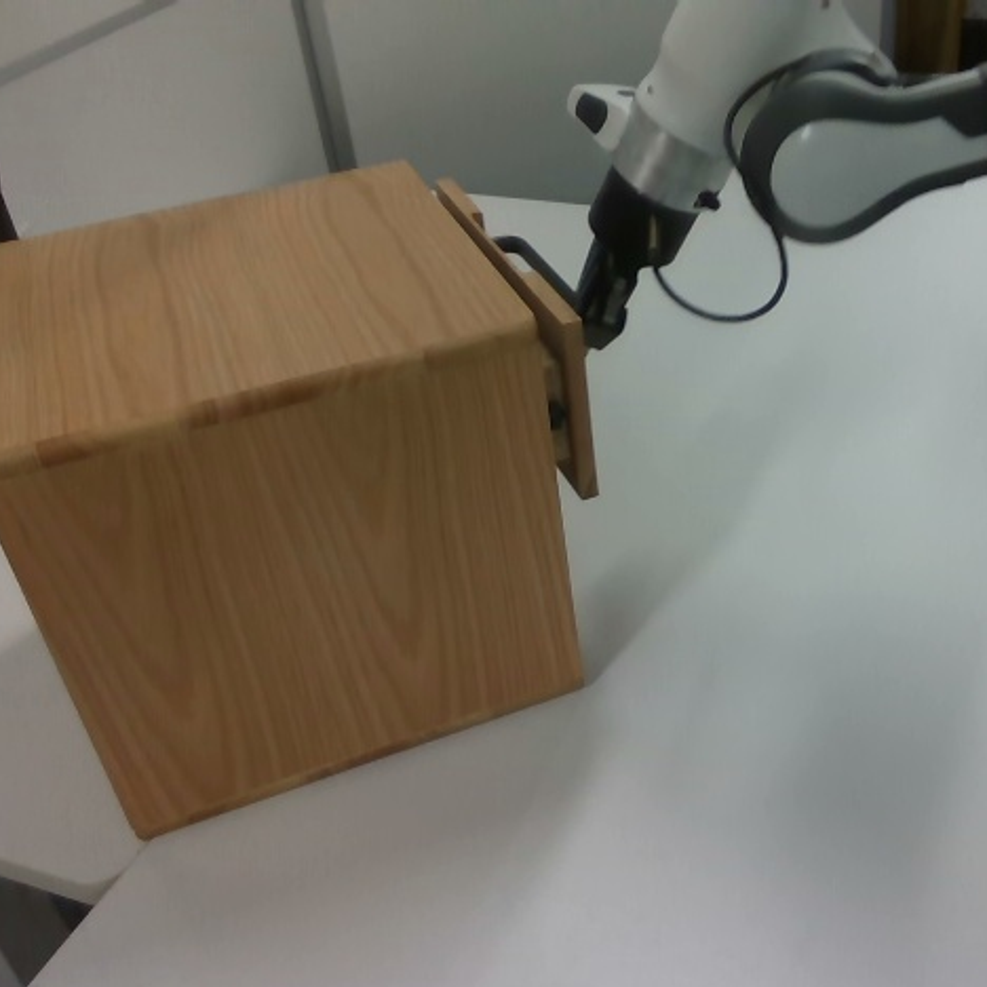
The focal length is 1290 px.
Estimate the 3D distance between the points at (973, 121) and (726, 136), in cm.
18.4
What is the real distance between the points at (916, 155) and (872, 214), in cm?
4.6
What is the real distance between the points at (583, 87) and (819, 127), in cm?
23.0
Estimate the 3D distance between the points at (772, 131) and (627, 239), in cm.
17.6
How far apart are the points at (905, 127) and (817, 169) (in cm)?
5.8
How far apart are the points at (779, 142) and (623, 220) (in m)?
0.174
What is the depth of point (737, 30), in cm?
83.9
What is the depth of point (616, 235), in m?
0.946
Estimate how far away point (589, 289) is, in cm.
99.4
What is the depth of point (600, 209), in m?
0.952
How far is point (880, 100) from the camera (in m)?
0.787
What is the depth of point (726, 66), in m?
0.852
